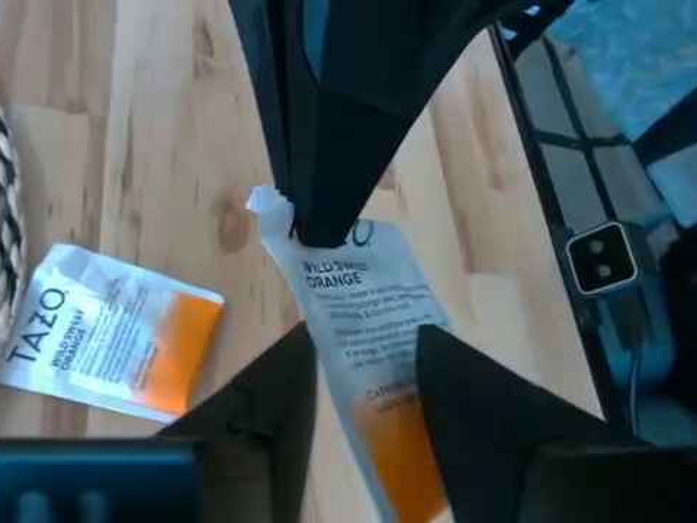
closer to viewer point column 119, row 22 vs point column 22, row 372 - Point column 22, row 372.
closer to viewer point column 600, row 480 vs point column 183, row 224 - Point column 600, row 480.
closer to viewer point column 519, row 281 vs point column 209, row 329 - Point column 209, row 329.
point column 124, row 337 depth value - 0.203m.
